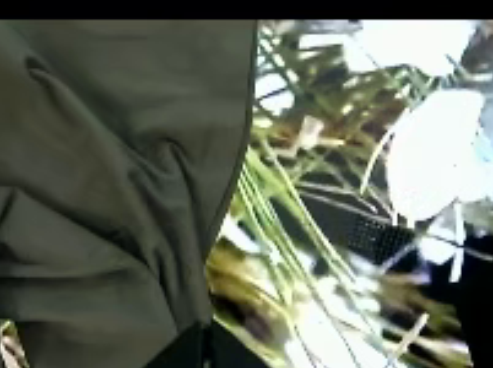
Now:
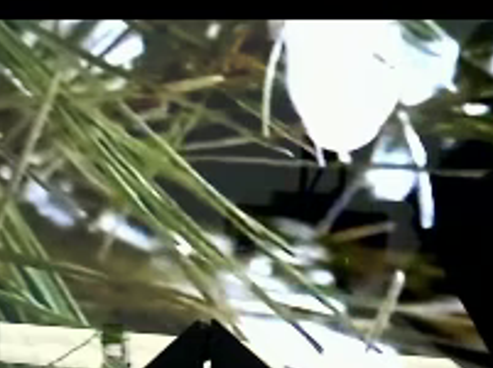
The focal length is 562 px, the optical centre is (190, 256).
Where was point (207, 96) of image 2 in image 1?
[327, 152]
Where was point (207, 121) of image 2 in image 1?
[322, 169]
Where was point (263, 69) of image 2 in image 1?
[373, 146]
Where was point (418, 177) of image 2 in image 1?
[456, 251]
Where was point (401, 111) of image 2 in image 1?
[456, 204]
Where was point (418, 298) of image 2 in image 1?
[433, 335]
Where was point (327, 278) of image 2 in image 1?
[374, 306]
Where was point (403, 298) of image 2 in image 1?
[422, 333]
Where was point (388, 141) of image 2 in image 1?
[443, 221]
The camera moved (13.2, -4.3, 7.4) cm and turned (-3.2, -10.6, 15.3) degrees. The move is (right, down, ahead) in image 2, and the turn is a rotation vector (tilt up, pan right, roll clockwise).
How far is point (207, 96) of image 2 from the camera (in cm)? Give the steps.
Same point in image 1: (327, 152)
Lens distortion: small
With the camera's turn undone = (327, 152) rotated by (3.2, 10.6, -15.3) degrees = (405, 62)
Shift in x = 405 − 207 = 198 px
Pixels from centre = 405 − 190 = 215 px
Depth = (focal length × move right − pixels from centre × move ahead) ÷ shift = (562 × 13.2 − 215 × 7.4) ÷ 198 = (7418.4 − 1591) ÷ 198 = 5827.4 ÷ 198 = 29.4 cm
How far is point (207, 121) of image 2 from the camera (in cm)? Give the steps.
Same point in image 1: (322, 169)
Lens distortion: small
With the camera's turn undone = (322, 169) rotated by (3.2, 10.6, -15.3) degrees = (404, 82)
Shift in x = 404 − 207 = 197 px
Pixels from centre = 404 − 190 = 214 px
Depth = (focal length × move right − pixels from centre × move ahead) ÷ shift = (562 × 13.2 − 214 × 7.4) ÷ 197 = (7418.4 − 1583.6) ÷ 197 = 5834.8 ÷ 197 = 29.6 cm
